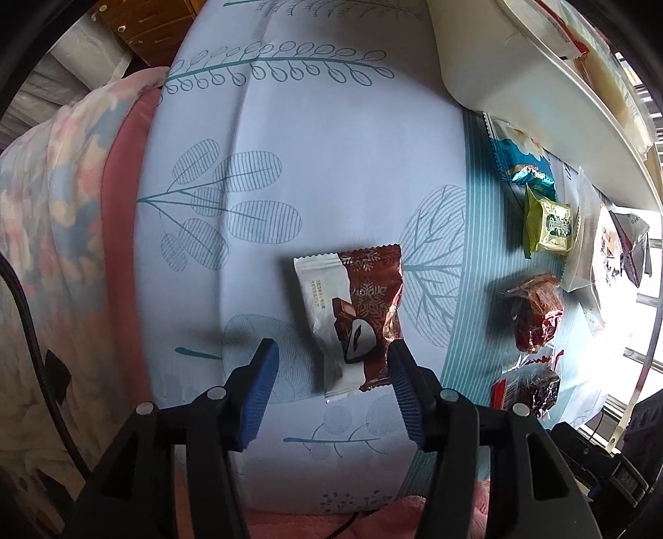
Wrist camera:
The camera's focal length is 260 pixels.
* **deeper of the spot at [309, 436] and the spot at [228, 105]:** the spot at [309, 436]
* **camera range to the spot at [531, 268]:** 14.3 centimeters
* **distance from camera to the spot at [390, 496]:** 16.7 centimeters
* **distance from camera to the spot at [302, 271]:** 12.4 centimeters
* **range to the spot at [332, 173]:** 12.5 centimeters
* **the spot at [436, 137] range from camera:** 12.5 centimeters
